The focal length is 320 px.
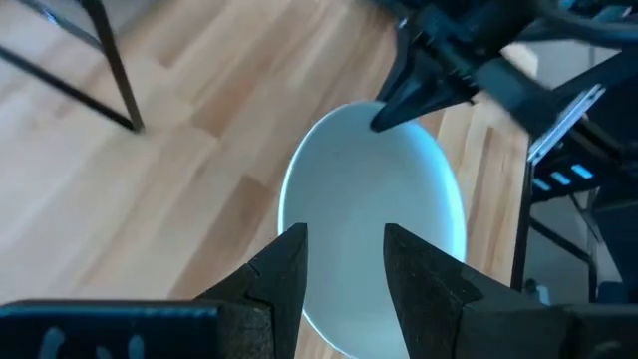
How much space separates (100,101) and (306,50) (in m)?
0.27

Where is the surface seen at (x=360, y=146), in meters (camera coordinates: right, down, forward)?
(0.033, -0.031, 0.275)

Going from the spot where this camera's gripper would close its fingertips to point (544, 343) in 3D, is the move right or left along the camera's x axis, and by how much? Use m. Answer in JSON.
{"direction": "right", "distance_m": 0.019}

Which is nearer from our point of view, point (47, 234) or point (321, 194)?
point (321, 194)

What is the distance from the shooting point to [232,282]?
0.215ft

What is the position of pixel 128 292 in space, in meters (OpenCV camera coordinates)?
(-0.175, 0.100, 0.290)

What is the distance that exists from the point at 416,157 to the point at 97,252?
11.97 inches

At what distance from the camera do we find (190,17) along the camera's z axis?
40.7cm

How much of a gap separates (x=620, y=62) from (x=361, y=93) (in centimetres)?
39.7

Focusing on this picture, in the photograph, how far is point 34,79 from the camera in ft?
1.04

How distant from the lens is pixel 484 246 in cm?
47.6

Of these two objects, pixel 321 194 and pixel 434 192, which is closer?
pixel 321 194

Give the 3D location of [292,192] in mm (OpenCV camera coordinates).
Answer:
(-20, 7, 223)

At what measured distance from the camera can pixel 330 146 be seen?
0.25 meters

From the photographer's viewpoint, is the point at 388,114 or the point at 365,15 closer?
the point at 388,114

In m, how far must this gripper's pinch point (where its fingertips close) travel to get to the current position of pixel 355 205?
0.16

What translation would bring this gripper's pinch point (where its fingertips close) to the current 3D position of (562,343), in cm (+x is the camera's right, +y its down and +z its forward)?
(1.9, 0.1, -7.1)

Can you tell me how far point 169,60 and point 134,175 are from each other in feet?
0.48

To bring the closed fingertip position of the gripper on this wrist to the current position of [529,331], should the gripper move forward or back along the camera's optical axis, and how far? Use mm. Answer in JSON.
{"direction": "back", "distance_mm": 66}

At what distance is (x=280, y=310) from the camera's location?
0.06 metres

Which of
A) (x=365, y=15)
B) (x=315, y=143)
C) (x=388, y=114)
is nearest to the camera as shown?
(x=315, y=143)

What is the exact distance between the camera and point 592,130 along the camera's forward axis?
67.4 centimetres

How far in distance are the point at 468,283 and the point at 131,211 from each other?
12.89 inches

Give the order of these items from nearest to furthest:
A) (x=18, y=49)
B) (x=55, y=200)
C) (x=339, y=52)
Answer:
(x=55, y=200)
(x=18, y=49)
(x=339, y=52)

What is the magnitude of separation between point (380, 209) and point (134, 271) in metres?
0.23

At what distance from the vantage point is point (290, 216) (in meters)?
0.22

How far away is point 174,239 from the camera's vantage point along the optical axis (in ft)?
1.05
